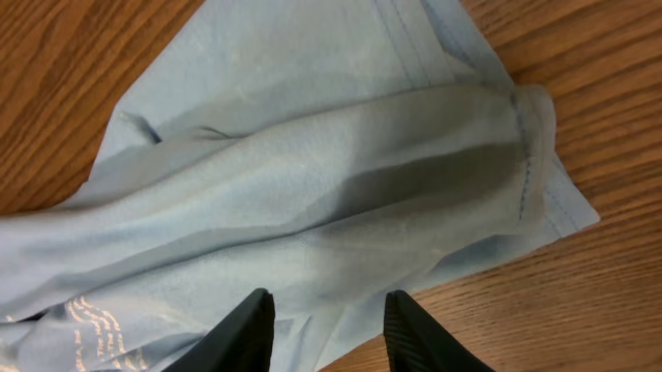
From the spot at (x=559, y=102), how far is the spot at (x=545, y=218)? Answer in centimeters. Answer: 4.8cm.
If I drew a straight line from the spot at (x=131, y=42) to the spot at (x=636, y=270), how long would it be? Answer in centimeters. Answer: 26.8cm.
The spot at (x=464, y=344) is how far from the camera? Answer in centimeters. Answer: 18.5cm.
